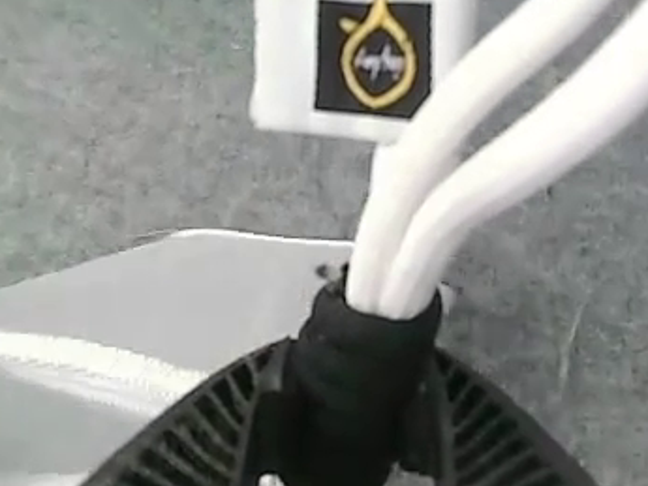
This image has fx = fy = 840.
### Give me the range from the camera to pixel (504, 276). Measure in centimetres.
36.8 cm

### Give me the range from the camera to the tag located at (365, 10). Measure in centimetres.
10.5 cm

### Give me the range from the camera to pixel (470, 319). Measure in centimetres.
36.1 cm

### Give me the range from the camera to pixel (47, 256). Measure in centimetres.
44.4 cm

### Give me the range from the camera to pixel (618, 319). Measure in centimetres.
34.3 cm

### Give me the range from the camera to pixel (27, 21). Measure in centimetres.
54.0 cm

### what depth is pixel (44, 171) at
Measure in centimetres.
47.3 cm

